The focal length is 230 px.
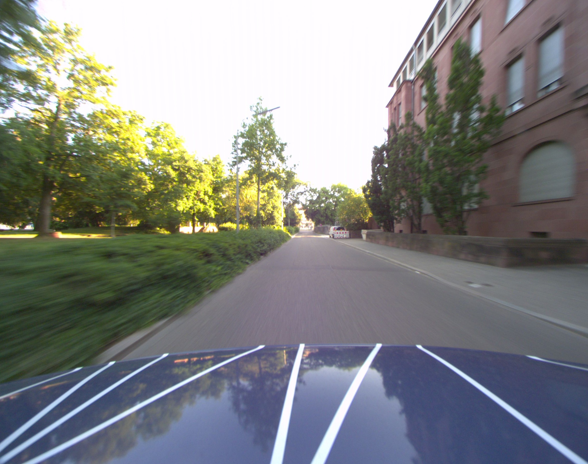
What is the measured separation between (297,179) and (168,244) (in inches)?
2545

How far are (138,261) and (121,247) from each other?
1.15 m

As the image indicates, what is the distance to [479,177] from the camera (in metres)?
10.9

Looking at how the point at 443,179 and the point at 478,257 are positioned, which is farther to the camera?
the point at 443,179

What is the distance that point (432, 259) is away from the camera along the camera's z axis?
11.0 metres

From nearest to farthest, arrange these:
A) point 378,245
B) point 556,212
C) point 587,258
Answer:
point 587,258 → point 556,212 → point 378,245

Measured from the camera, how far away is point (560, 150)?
336 inches

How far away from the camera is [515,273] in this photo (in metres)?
7.21

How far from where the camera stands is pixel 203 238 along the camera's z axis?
387 inches

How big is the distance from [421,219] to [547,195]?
31.5 feet

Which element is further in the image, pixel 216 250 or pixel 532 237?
pixel 532 237

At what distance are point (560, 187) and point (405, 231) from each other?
13.2m

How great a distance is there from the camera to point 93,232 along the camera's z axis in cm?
3501

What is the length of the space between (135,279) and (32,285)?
1.32 meters

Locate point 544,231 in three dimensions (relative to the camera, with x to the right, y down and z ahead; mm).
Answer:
(10208, -24, 8834)

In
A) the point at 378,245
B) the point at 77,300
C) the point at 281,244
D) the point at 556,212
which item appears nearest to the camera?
the point at 77,300

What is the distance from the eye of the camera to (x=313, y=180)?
6873 cm

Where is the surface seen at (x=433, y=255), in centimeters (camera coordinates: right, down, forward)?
(741, 123, 1174)

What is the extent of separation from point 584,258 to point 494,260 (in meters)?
2.74

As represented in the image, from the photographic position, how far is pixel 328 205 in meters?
74.0

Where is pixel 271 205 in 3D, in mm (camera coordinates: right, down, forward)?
(-4818, -5887, 50140)

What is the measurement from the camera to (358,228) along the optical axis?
36.1 metres
